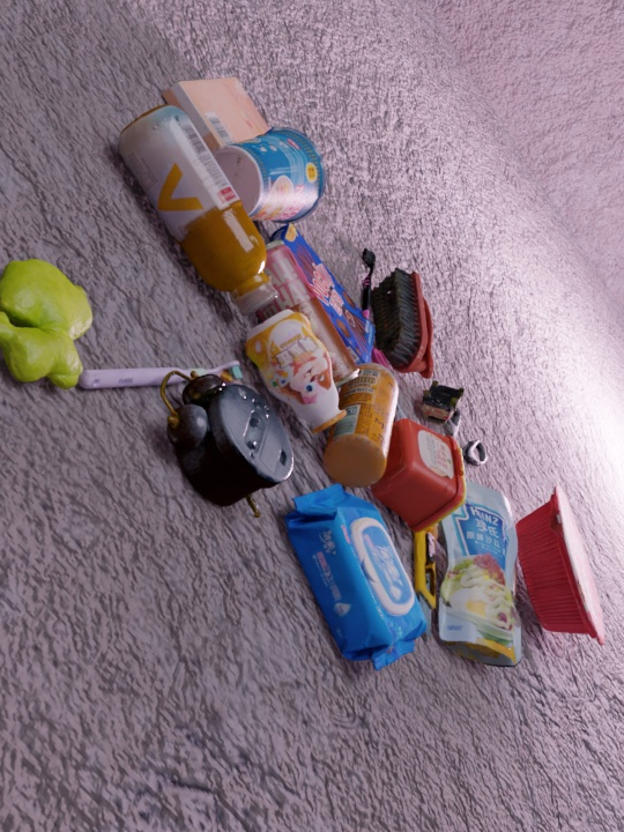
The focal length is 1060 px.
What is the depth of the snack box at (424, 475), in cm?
104.5
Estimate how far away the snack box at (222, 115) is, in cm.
112.7
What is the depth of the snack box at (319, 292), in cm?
111.7
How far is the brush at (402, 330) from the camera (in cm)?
125.5
